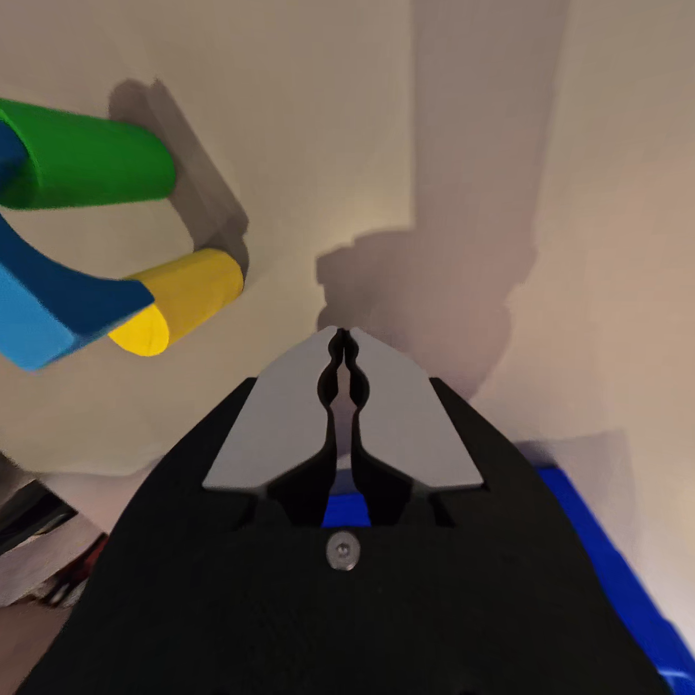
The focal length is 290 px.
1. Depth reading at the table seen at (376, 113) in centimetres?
11.6 cm
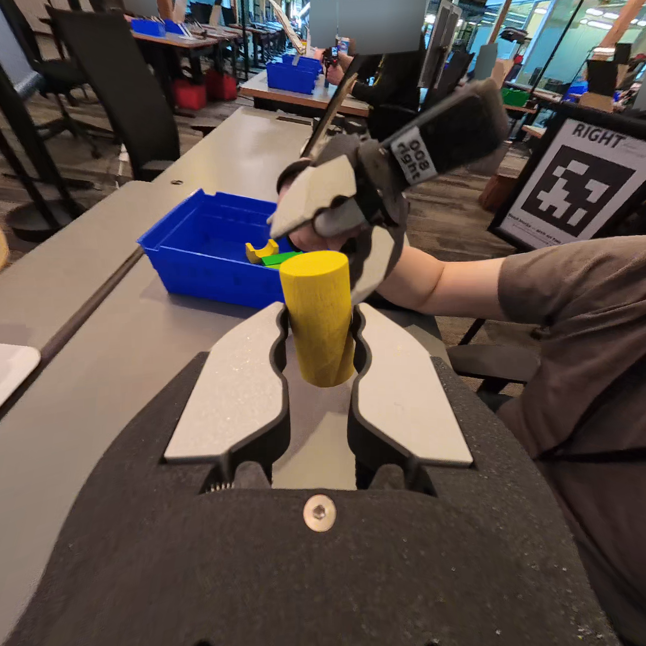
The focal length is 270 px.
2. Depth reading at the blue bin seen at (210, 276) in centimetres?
42.8 cm
